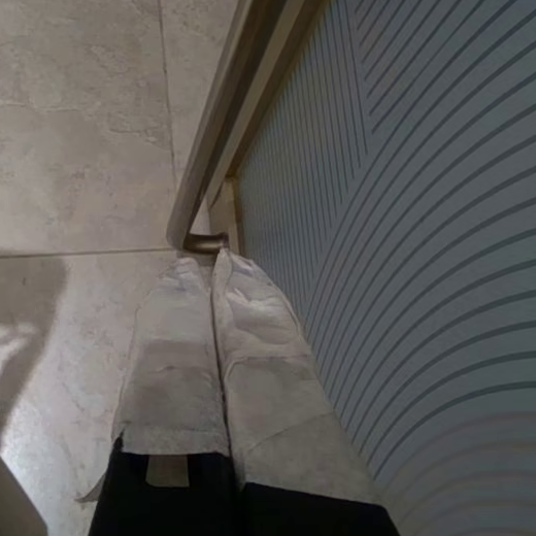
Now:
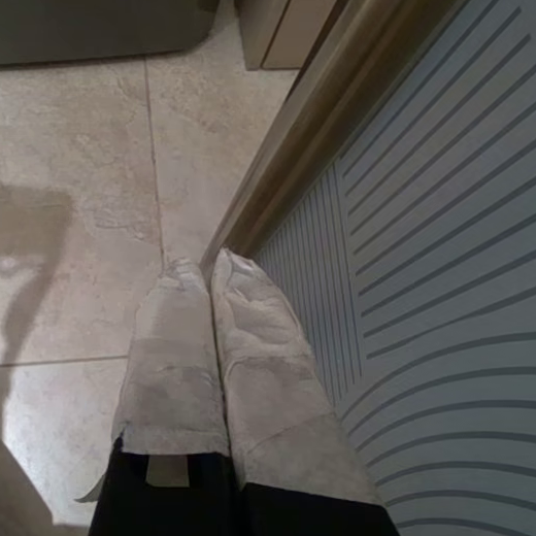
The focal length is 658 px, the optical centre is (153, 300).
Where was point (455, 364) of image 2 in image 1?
[451, 75]
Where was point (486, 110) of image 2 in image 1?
out of view
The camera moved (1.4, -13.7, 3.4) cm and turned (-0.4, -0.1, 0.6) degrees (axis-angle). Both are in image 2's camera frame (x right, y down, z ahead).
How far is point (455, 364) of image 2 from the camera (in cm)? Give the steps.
Match in image 1: (451, 75)
Lens distortion: small
Corrected for the turn = (451, 75) rotated by (0.4, 0.1, -0.6) degrees = (451, 67)
Shift in y = 67 - 364 = -297 px
Pixels from centre = 67 - 300 = -233 px
Depth = (focal length · move down - pixels from centre · move ahead) / shift = (658 · (-13.7) - (-233) · 3.4) / (-297) = (-9014.6 - (-792.2)) / (-297) = -8222.4 / (-297) = 27.7 cm
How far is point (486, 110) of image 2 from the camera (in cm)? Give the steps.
Match in image 1: out of view, so can't triangulate
Estimated depth ≈ 23.8 cm
